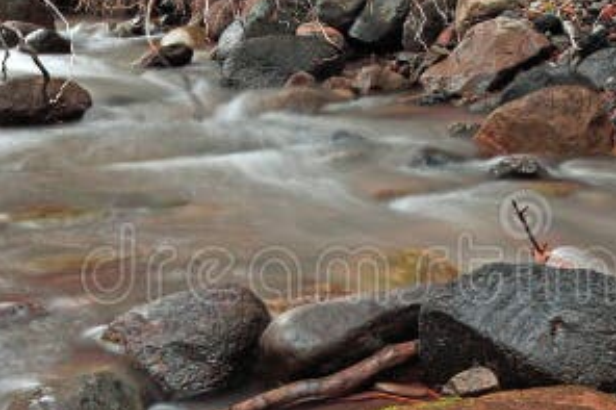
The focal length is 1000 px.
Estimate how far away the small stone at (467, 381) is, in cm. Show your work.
Endpoints: (441, 391), (496, 374)
Physical size ≈ 19.7 cm
Size in the image = √((496 - 441)² + (391 - 374)²) = 58 px
Depth = focal length × physical size / size in the image = 1000 × 19.7 / 58 = 339.7 cm
